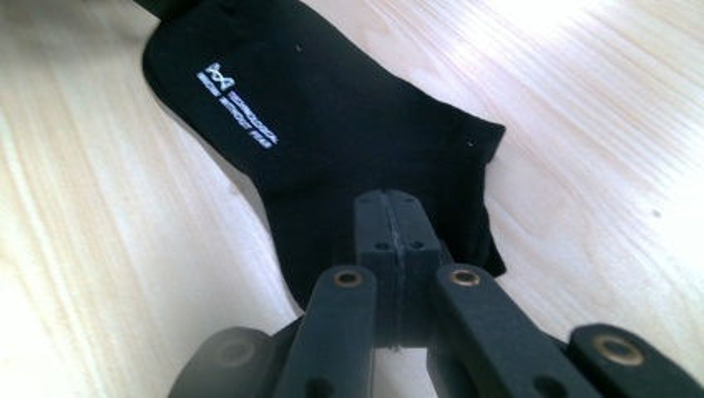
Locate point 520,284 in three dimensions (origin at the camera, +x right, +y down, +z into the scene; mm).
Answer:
(58, 29, 122)

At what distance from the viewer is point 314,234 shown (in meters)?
0.11

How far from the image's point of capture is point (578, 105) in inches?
6.59

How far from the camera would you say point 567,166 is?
0.488ft

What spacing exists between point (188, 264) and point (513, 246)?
0.11m

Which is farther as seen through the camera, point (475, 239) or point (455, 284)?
point (475, 239)

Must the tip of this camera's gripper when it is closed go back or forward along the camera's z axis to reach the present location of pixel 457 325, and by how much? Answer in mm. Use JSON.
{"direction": "back", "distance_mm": 53}

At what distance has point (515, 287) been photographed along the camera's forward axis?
0.12 m

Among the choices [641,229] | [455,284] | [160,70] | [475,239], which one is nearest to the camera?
[455,284]

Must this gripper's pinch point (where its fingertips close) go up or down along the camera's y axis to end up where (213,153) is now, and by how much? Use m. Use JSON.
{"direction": "up", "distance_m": 0.024}

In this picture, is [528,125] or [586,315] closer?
[586,315]

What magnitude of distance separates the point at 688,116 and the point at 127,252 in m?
0.24

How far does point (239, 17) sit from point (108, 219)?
0.10 metres

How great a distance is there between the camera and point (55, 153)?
143mm

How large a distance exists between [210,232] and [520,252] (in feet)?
0.36

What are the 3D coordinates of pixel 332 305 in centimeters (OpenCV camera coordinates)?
(-0.3, 1.8, 6.1)

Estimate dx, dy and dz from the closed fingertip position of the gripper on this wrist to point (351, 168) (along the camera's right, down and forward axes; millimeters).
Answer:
(-9, -17, 11)

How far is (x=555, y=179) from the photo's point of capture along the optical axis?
145mm

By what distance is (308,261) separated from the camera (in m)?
0.10

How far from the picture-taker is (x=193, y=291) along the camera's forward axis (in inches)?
4.61

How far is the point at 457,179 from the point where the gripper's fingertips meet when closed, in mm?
30

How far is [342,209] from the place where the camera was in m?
0.11

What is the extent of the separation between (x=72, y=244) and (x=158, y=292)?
0.04 m

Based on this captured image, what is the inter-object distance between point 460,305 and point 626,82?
7.16 inches

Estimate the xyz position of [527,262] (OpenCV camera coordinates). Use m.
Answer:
(0.062, 0.023, 0.126)

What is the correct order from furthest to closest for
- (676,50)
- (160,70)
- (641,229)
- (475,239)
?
(676,50), (160,70), (641,229), (475,239)
